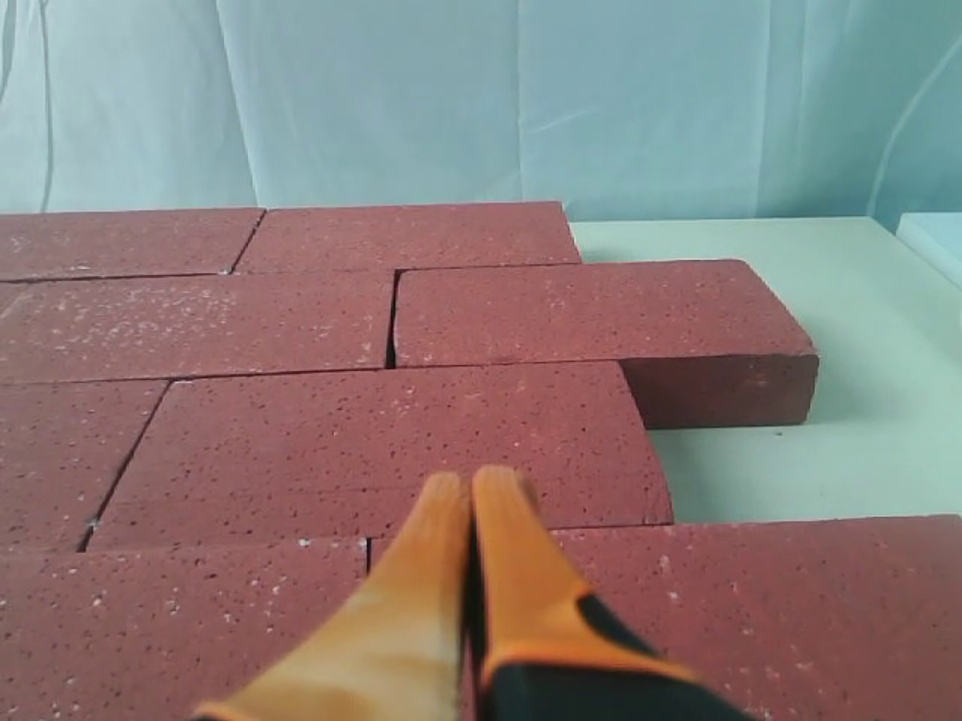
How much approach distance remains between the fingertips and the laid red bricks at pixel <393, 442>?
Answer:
20.4 centimetres.
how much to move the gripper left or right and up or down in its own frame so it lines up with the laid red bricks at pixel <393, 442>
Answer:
Left: 3.7 centimetres, down: 9.9 centimetres.
